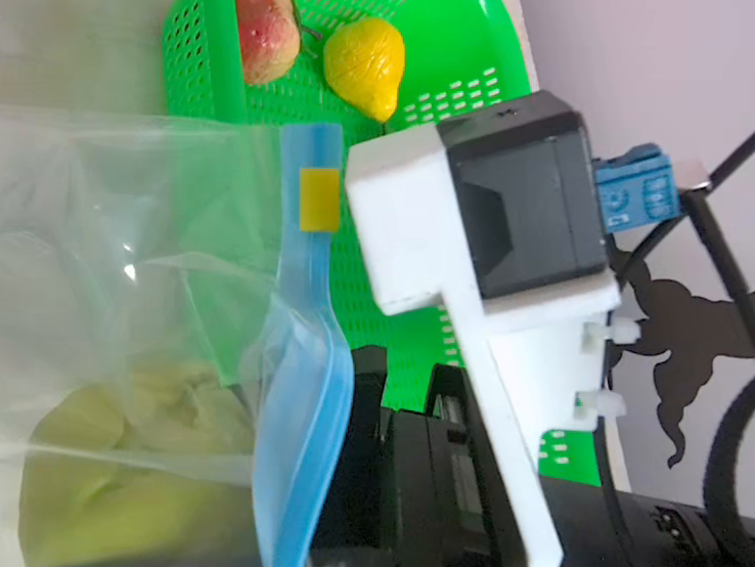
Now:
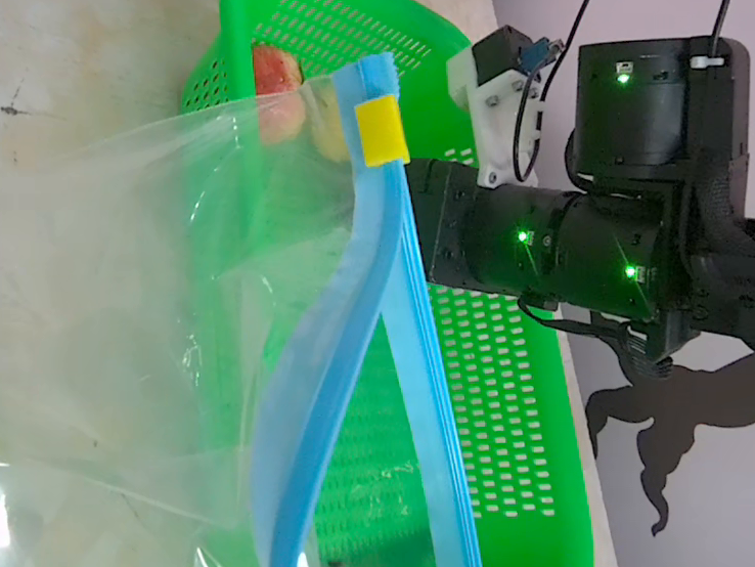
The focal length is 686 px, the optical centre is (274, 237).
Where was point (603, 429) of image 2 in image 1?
[618, 363]
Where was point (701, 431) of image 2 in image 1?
[719, 362]
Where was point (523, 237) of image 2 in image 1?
moved
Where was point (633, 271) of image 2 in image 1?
moved
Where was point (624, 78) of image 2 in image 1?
moved
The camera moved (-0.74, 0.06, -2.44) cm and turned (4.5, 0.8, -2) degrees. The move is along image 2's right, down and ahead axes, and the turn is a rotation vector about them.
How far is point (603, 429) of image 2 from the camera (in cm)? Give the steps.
Match in image 1: (618, 363)
Lens distortion: small, but non-square pixels can throw off triangulation
Estimated depth ≈ 72.9 cm
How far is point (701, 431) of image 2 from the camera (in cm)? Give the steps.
Match in image 1: (719, 362)
Lens distortion: small, but non-square pixels can throw off triangulation
Estimated depth ≈ 66.4 cm
